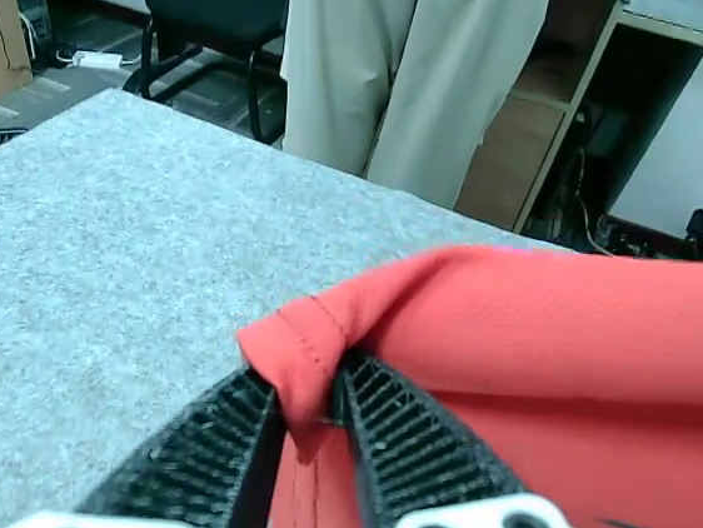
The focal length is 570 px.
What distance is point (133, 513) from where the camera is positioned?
8.1cm

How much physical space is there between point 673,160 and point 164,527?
1.429 metres

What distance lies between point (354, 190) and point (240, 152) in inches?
5.28

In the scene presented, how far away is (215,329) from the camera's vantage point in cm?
43.8

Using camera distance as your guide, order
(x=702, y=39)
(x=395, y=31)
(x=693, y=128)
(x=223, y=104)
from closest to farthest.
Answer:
1. (x=395, y=31)
2. (x=702, y=39)
3. (x=693, y=128)
4. (x=223, y=104)

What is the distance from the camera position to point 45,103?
1803mm

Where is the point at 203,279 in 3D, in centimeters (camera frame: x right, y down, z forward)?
(-12.4, 1.3, 47.4)

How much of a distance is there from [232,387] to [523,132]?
98.2cm

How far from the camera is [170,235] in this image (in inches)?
19.95

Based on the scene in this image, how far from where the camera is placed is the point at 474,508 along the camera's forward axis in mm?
77

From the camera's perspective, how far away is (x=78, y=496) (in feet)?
1.117

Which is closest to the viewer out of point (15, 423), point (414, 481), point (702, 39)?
point (414, 481)

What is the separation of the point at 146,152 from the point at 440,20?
40.9cm

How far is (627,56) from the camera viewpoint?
1.200 metres

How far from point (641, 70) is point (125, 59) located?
1.699 m

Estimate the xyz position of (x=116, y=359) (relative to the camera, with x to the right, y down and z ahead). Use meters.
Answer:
(-0.169, 0.069, 0.409)

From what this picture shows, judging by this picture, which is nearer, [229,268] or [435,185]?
[229,268]

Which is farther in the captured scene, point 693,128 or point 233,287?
point 693,128

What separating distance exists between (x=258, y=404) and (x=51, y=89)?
210.5 cm

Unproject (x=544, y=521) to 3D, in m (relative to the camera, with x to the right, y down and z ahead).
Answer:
(0.025, 0.033, 0.075)

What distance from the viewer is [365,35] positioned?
0.804 m

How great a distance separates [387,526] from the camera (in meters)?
0.080

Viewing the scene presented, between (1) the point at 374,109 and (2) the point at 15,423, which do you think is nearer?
(2) the point at 15,423
